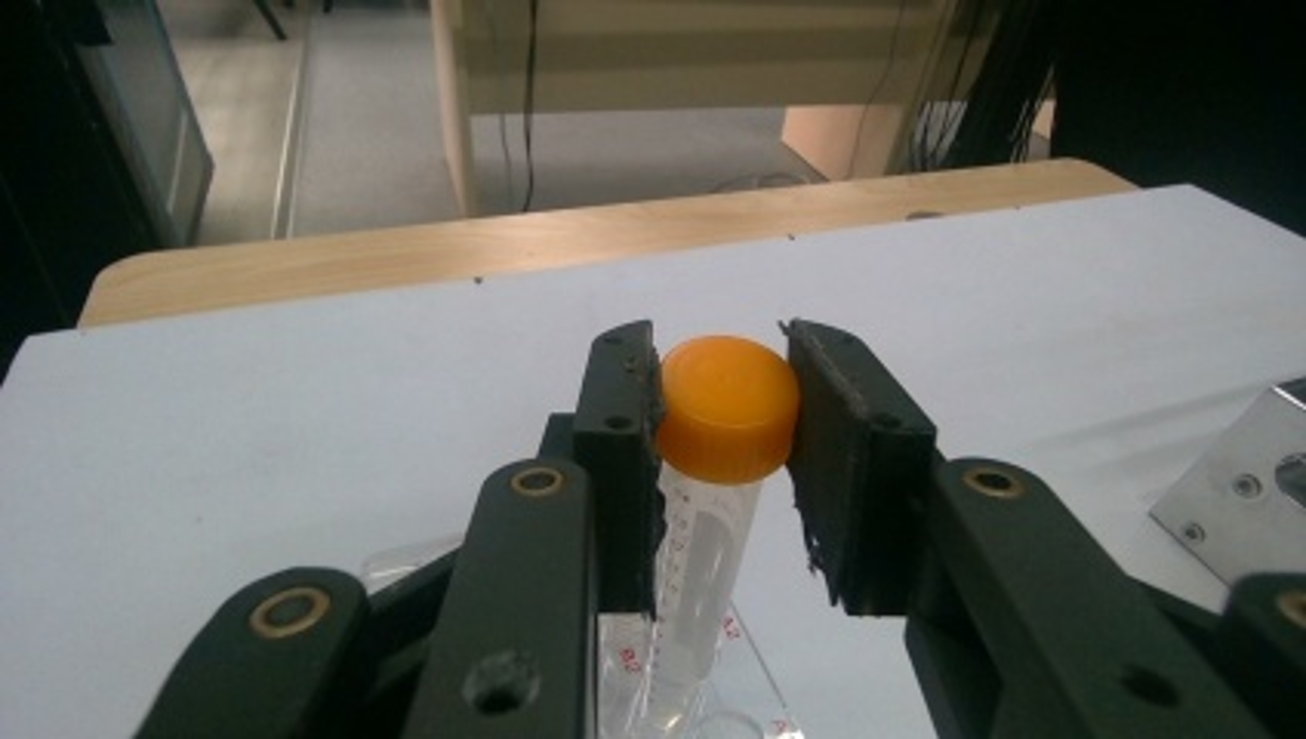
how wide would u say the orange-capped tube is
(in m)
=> 0.019 m
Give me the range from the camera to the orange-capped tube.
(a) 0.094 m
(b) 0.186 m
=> (a)
